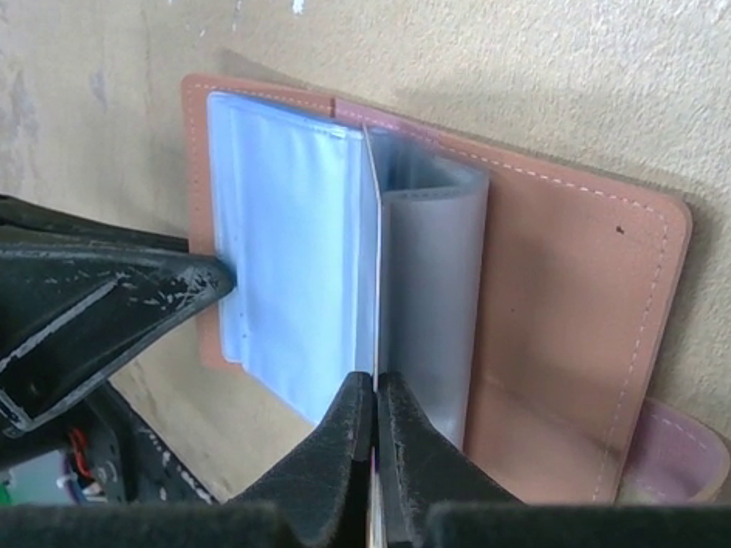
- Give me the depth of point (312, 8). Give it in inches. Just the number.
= 7.1
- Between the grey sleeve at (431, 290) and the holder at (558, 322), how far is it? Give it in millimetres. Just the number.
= 28
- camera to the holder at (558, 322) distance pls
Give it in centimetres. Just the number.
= 14.5
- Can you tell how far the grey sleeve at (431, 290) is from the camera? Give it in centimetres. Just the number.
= 14.6
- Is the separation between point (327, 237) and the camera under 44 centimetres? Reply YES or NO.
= YES
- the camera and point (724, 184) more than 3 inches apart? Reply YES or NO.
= YES
